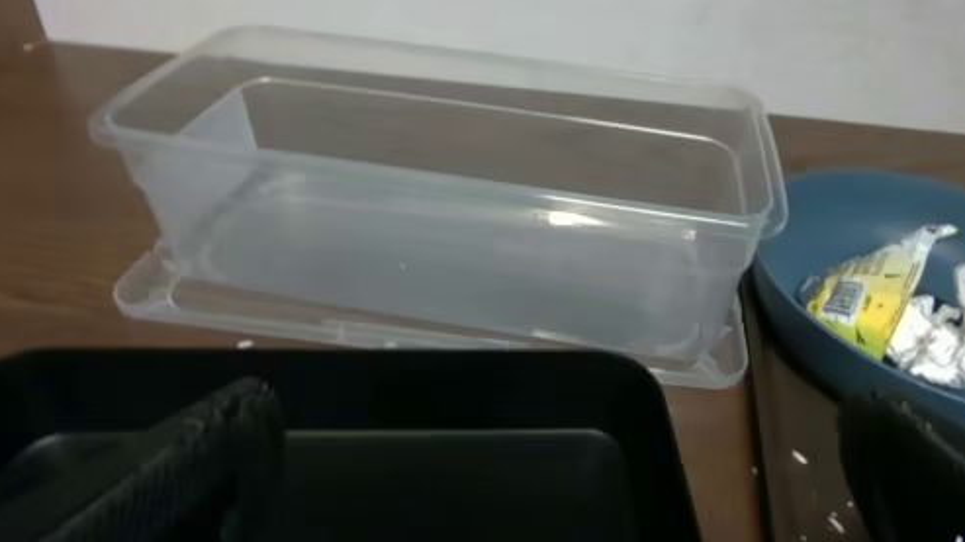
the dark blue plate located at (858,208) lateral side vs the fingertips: right
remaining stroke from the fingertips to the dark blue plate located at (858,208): 12 in
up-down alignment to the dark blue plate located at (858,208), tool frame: down 5 in
